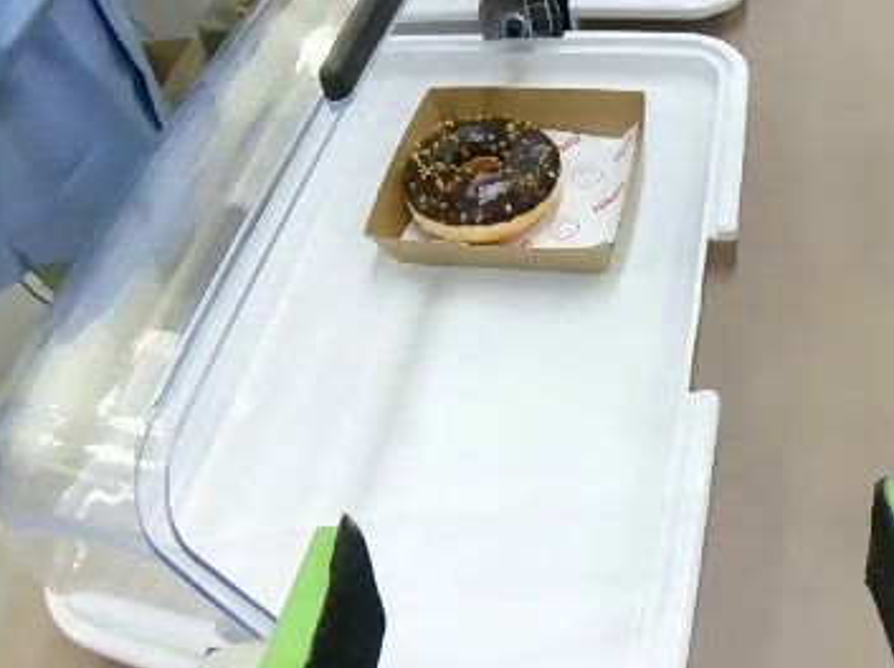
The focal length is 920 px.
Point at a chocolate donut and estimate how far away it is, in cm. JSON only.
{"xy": [484, 173], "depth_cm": 52.5}
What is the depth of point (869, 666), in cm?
34.0
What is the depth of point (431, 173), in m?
0.527
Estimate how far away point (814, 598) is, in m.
0.365
